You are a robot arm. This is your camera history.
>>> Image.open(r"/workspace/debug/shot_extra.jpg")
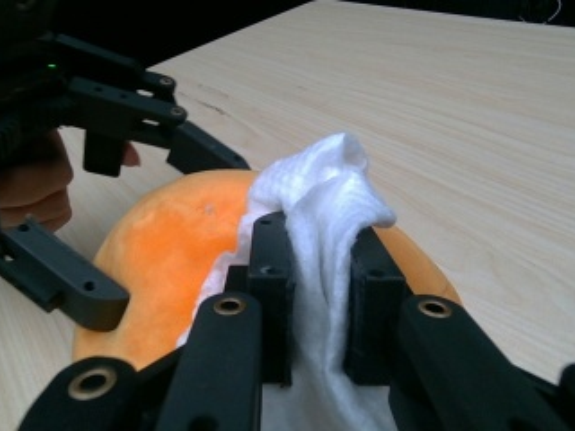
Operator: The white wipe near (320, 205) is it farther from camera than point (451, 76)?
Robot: no
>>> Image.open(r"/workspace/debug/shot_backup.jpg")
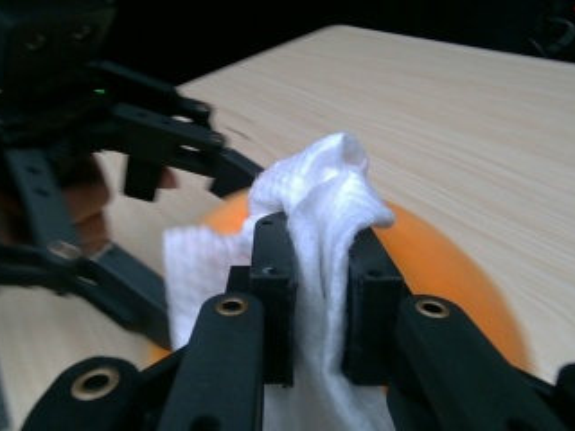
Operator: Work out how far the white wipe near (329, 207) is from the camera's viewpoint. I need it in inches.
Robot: 2.9
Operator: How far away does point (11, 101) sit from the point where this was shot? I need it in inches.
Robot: 5.5
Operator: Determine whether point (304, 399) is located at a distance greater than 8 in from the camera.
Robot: no
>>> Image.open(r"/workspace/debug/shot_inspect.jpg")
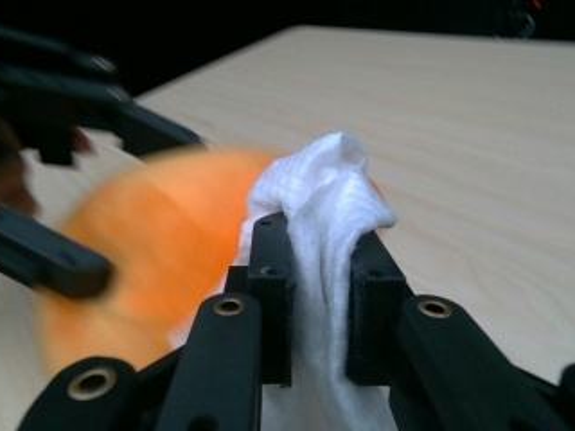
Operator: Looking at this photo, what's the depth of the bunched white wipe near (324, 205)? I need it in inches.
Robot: 3.5
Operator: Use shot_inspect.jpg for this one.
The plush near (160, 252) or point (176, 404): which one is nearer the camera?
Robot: point (176, 404)
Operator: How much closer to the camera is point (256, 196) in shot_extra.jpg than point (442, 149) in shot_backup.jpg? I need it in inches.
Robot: 9.4
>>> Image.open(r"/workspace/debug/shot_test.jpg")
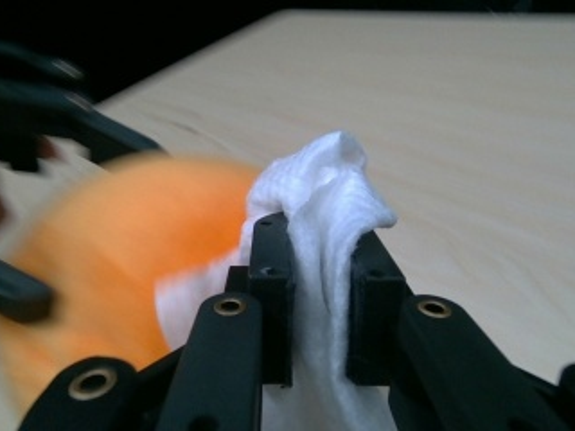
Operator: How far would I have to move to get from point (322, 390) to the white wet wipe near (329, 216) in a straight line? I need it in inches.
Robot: 1.4
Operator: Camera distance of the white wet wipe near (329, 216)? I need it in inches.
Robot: 3.5
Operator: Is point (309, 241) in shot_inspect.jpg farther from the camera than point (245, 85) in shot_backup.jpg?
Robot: no
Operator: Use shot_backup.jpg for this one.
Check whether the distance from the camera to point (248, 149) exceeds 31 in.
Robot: no
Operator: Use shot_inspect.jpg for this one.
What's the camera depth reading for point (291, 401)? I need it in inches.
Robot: 3.3
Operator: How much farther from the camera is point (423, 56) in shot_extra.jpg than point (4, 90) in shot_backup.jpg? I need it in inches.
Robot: 11.0
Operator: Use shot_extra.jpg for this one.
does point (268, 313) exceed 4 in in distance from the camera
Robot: no
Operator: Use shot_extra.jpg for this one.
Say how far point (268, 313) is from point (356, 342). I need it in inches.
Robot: 0.7
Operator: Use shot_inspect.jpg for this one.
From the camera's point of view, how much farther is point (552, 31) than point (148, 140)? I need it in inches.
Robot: 56.6
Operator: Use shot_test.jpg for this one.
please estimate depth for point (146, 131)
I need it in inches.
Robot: 16.2
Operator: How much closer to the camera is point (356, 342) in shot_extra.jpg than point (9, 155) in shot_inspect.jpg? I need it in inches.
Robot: 3.5
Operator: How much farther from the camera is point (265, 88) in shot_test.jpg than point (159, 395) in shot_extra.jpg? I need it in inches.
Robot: 14.5
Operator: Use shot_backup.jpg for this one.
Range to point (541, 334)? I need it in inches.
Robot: 8.2
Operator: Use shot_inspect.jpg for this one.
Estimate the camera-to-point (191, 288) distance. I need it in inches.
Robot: 3.9
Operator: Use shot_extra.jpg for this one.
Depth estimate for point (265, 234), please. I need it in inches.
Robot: 3.5
